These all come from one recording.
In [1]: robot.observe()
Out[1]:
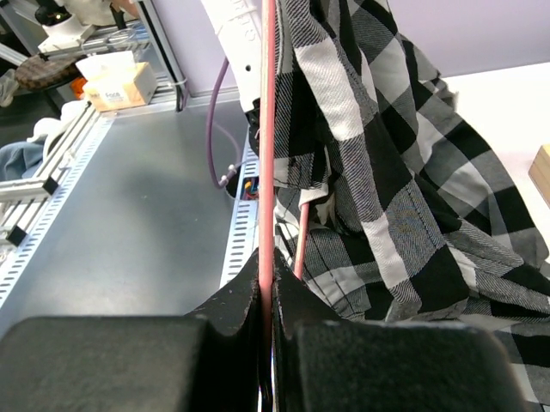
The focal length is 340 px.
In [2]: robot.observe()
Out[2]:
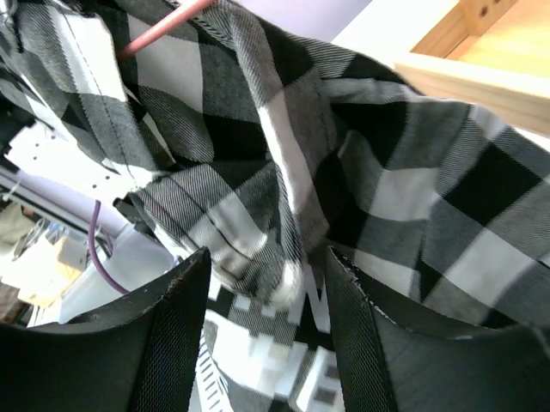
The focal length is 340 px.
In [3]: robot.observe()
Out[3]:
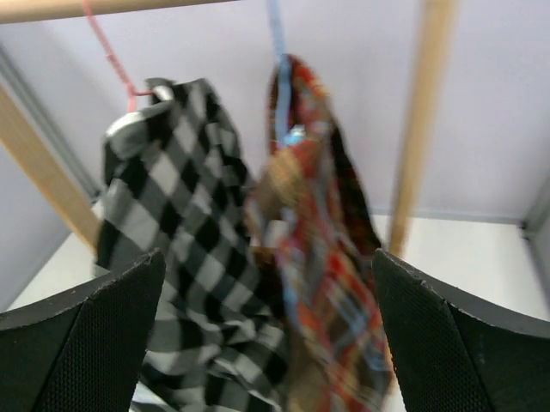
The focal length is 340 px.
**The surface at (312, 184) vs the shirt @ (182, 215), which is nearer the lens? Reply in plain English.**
Comparing how far the surface at (312, 184) and the shirt @ (182, 215) are from the camera, the nearer is the surface at (312, 184).

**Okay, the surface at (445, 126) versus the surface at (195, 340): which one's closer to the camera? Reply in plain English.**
In this photo, of the surface at (445, 126) and the surface at (195, 340), the one closer to the camera is the surface at (195, 340).

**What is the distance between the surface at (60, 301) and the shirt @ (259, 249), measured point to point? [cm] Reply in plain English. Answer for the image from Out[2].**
The direct distance between the surface at (60, 301) and the shirt @ (259, 249) works out to 81.6 cm.

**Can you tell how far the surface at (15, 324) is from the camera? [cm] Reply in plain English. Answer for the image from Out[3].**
Along the camera's viewing axis, the surface at (15, 324) is 6.8 cm out.

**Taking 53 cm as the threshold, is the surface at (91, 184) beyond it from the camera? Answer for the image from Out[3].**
Yes

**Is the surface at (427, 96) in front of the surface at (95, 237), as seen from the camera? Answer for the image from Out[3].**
Yes

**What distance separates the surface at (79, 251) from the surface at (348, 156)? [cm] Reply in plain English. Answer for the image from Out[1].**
The real-world distance between the surface at (79, 251) and the surface at (348, 156) is approximately 53.6 cm.

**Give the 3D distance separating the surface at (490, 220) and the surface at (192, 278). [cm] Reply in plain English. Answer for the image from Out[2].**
The direct distance between the surface at (490, 220) and the surface at (192, 278) works out to 12.9 cm.

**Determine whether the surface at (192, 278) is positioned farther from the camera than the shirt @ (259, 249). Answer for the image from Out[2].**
No

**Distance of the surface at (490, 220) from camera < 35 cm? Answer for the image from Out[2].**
Yes

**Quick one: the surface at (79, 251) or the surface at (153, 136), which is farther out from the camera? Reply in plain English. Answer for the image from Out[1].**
Given the surface at (153, 136) and the surface at (79, 251), the farther one from the lens is the surface at (153, 136).

